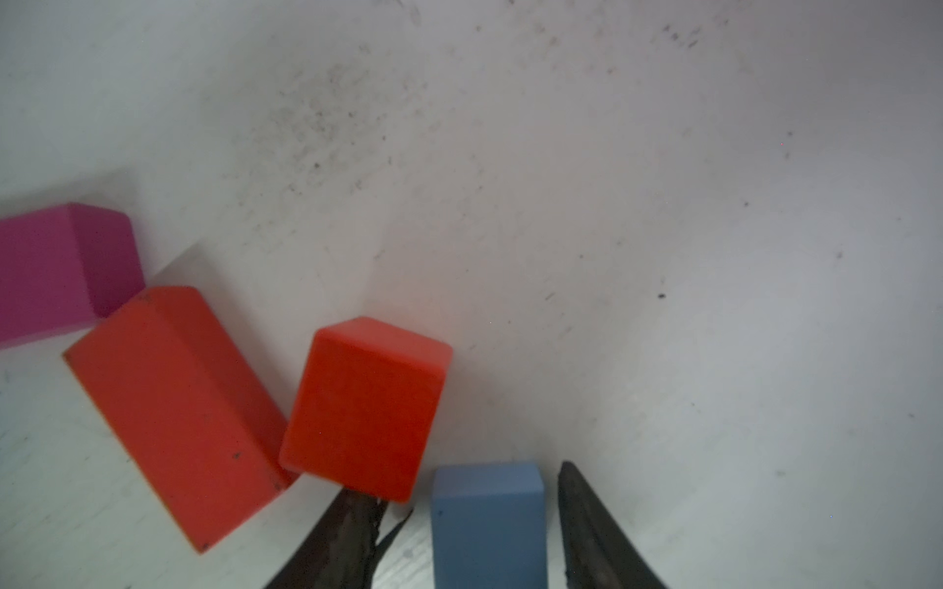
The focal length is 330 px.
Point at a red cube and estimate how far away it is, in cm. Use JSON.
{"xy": [374, 371], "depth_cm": 7.5}
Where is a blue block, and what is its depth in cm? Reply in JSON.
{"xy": [489, 512], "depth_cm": 8.6}
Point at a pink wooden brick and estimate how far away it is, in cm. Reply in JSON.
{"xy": [99, 275], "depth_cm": 8.4}
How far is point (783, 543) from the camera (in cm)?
10.1
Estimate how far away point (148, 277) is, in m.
0.094
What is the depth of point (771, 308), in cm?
9.8
